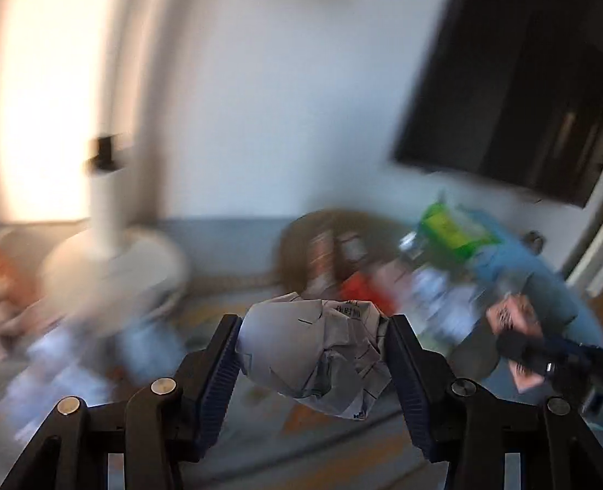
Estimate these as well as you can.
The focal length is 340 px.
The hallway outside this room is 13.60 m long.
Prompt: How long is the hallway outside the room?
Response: 13.60 m

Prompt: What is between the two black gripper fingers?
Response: A crumpled piece of paper

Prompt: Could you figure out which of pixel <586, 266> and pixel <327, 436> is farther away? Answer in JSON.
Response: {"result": "pixel <586, 266>"}

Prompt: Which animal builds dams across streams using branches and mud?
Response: The beaver

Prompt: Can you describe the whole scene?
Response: A black two-fingered gripper is in the foreground, with a cluttered, blurry surface behind it. Various small items are piled up there, including something bright green and something red, and a white object with a round base stands on the left. Behind them are a pale wall, a bright area at the left and a dark screen at the upper right.

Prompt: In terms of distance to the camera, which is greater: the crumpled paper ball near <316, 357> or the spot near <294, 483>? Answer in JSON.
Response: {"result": "spot near <294, 483>"}

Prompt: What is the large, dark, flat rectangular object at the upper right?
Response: A screen, such as a TV or monitor

